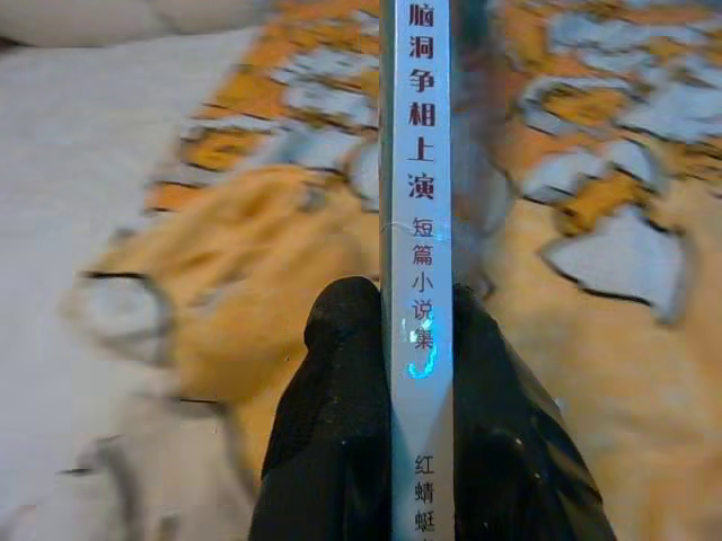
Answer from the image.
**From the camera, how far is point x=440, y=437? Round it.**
~0.07 meters

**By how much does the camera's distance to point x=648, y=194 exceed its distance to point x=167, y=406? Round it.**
~0.11 meters

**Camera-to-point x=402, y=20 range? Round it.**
~0.08 meters

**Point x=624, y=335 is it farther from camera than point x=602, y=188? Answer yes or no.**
no

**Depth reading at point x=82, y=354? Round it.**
~0.35 meters

